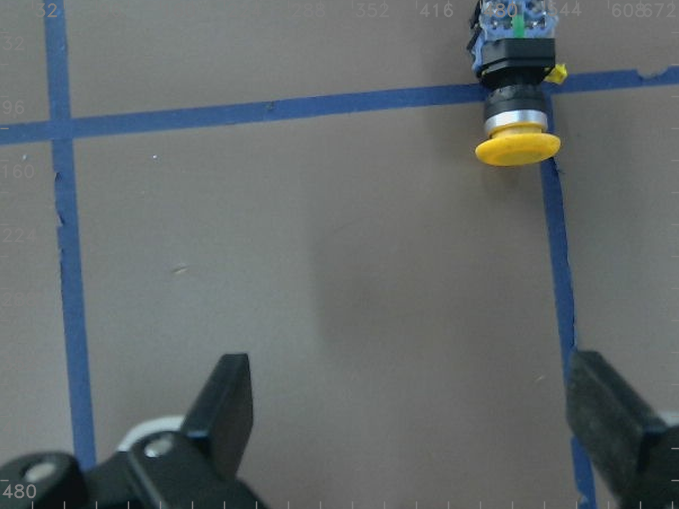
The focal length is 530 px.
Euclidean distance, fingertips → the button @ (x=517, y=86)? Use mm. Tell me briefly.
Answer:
The straight-line distance between the gripper tips and the button @ (x=517, y=86) is 149 mm.
